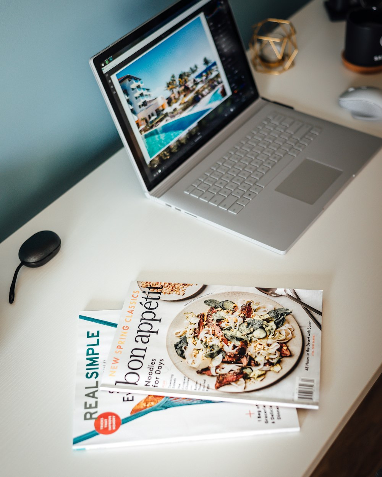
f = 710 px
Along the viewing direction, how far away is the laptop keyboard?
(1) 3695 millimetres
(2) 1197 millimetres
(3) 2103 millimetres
2
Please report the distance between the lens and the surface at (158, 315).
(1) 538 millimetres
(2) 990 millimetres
2
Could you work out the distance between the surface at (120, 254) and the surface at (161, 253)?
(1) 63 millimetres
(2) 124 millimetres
1
